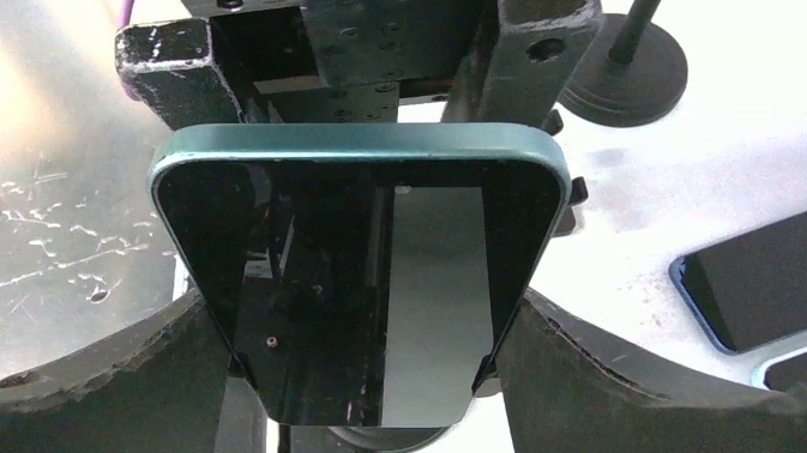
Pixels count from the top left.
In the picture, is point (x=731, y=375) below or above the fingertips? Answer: below
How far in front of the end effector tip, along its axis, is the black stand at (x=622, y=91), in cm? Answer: around 25.9 cm
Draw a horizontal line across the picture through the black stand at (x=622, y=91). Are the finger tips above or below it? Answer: below
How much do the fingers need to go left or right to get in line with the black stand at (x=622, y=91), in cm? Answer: 20.8 cm right
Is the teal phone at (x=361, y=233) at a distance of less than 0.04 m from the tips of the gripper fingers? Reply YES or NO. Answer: NO
